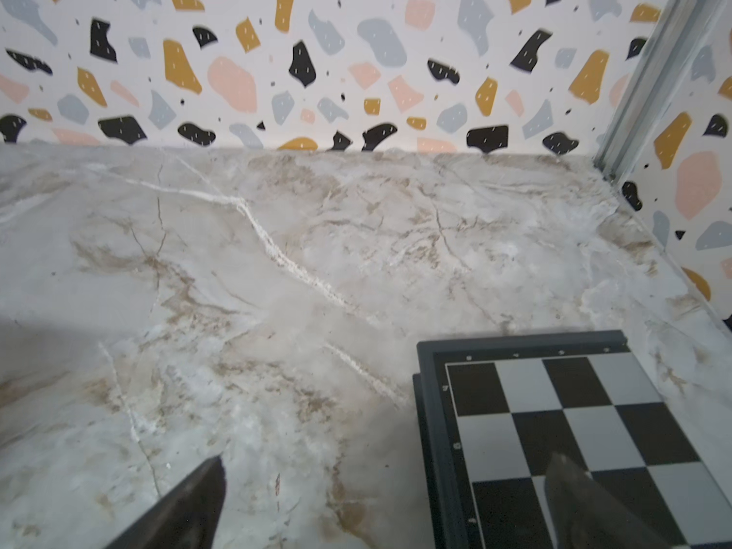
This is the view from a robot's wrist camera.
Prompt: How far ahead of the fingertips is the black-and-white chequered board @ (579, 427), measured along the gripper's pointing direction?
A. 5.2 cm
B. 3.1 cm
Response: A

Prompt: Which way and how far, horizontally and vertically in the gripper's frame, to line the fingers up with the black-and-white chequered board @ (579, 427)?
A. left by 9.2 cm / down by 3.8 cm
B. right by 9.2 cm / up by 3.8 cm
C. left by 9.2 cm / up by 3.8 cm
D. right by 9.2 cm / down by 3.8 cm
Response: D

